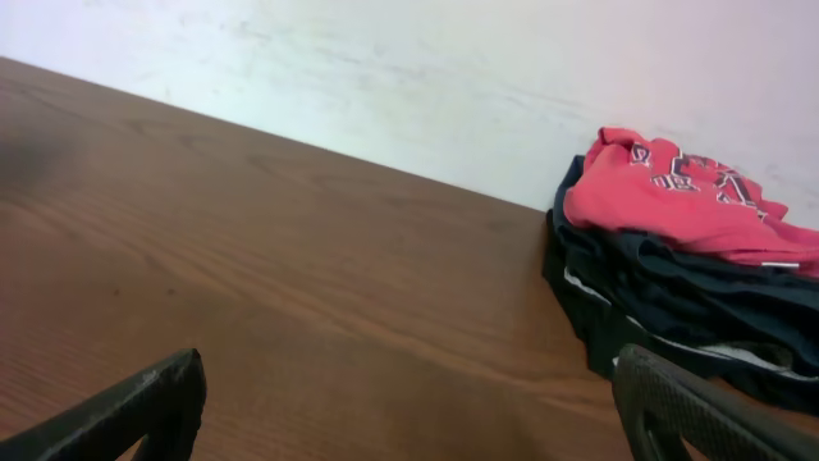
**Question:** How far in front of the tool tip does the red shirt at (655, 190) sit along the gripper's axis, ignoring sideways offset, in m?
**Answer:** 0.29 m

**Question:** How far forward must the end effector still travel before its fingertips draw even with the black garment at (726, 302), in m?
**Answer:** 0.21 m

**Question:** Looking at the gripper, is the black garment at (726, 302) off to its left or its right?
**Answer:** right

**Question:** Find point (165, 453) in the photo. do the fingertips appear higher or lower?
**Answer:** higher

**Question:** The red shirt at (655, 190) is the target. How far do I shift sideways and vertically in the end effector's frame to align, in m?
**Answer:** right 0.23 m and down 0.06 m

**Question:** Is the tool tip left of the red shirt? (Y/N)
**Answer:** Y

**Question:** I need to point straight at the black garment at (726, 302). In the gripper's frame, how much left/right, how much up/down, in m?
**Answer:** right 0.26 m and down 0.12 m

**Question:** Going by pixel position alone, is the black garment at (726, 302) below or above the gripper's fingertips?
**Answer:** above

